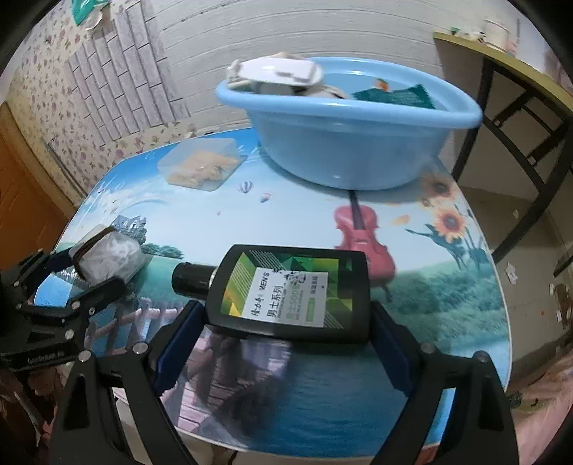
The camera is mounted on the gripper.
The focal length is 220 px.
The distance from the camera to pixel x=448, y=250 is 13.8 centimeters.
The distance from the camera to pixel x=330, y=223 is 16.9 centimeters.
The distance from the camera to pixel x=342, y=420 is 8.7 centimeters.
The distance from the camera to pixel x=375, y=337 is 9.0 centimeters.
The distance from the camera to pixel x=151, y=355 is 6.3 centimeters.
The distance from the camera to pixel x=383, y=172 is 14.7 centimeters.
